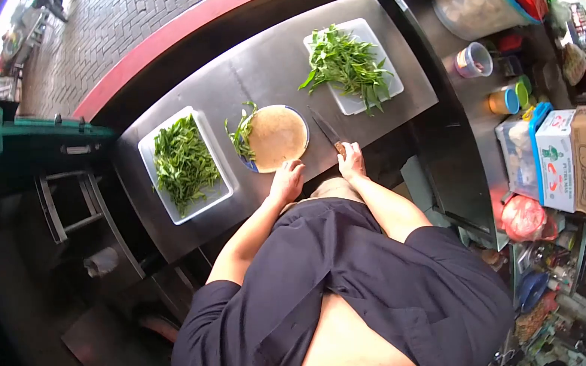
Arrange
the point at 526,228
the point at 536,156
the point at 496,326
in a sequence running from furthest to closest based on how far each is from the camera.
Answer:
the point at 526,228
the point at 536,156
the point at 496,326

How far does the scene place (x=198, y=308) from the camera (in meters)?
0.299

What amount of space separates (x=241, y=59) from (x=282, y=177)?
1.517ft

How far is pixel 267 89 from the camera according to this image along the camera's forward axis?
773 millimetres

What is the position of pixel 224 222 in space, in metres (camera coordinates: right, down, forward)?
(-0.279, 0.160, 0.901)

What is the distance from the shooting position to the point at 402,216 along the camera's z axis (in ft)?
1.521

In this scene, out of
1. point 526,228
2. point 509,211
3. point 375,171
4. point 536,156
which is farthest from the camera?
point 375,171

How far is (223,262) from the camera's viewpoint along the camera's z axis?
0.441 metres

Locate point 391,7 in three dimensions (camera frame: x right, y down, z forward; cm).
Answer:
(40.2, -75.7, 70.6)

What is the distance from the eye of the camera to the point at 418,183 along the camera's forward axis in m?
1.666

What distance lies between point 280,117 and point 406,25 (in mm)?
681

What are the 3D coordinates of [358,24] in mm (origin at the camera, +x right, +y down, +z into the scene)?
(242, -628, 724)

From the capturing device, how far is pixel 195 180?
807 millimetres

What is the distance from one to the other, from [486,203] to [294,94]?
1.115 m

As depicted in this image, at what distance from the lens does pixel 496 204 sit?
837 millimetres

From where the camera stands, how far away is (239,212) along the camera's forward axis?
89.3 cm

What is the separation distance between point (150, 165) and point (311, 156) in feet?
2.053

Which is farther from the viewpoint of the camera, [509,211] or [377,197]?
[509,211]

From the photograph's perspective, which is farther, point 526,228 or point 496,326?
point 526,228

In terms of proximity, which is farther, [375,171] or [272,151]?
[375,171]

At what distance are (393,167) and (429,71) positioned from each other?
0.833m

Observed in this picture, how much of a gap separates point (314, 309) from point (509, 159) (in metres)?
1.165

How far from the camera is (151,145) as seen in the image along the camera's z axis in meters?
0.769
